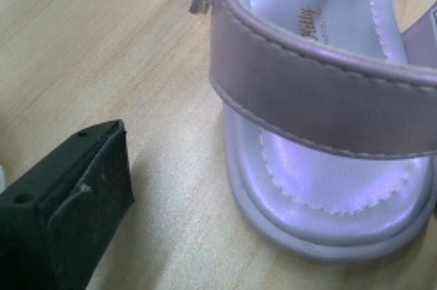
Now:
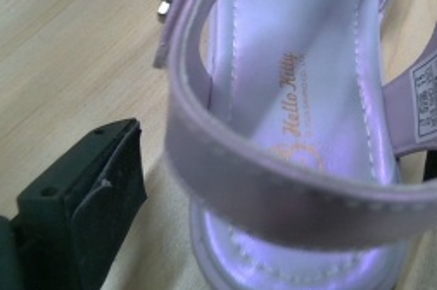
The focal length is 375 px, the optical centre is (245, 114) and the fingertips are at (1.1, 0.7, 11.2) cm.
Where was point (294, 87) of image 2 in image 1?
[315, 39]
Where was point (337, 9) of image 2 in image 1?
out of view
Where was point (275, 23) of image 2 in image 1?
out of view
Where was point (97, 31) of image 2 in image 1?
[108, 3]
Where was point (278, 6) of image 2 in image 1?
out of view
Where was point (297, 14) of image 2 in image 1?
out of view
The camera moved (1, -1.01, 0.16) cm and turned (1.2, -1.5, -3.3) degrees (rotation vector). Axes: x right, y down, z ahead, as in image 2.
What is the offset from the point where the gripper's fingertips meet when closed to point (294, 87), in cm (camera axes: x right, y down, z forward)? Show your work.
In image 1: (315, 39)
Lens distortion: small
With the camera's turn undone = (315, 39) rotated by (-1.2, 1.5, 3.3) degrees = (329, 51)
Disparity in y = 51 - 87 = -36 px
Pixels from centre = 51 - 114 = -63 px
Depth = (focal length * move down - pixels from centre * move ahead) / disparity = (375 * (-1.01) - (-63) * 0.16) / (-36) = (-378.75 - (-10.08)) / (-36) = -368.67 / (-36) = 10.2 cm
Right of the camera = (x - centre x) * depth / focal length = (294 - 245) * 10.2 / 375 = 1.3 cm
Down from the camera = (y - centre y) * depth / focal length = (87 - 114) * 10.2 / 375 = -0.7 cm
Offset = (right, down, depth) - fingertips = (1.3, -0.7, 10.2) - (1.1, 0.7, 11.2) = (0.2, -1.4, -1.0) cm
Between the fingers? maybe
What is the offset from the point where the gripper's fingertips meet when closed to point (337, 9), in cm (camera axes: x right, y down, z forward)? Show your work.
In image 1: out of view, so can't triangulate
Depth by eye ≈ 12.2 cm
Right of the camera = (x - centre x) * depth / focal length = (337 - 245) * 12.2 / 375 = 3.0 cm
Down from the camera = (y - centre y) * depth / focal length = (9 - 114) * 12.2 / 375 = -3.4 cm
Offset = (right, down, depth) - fingertips = (3.0, -3.4, 12.2) - (1.1, 0.7, 11.2) = (1.9, -4.1, 1.0) cm
Between the fingers? no
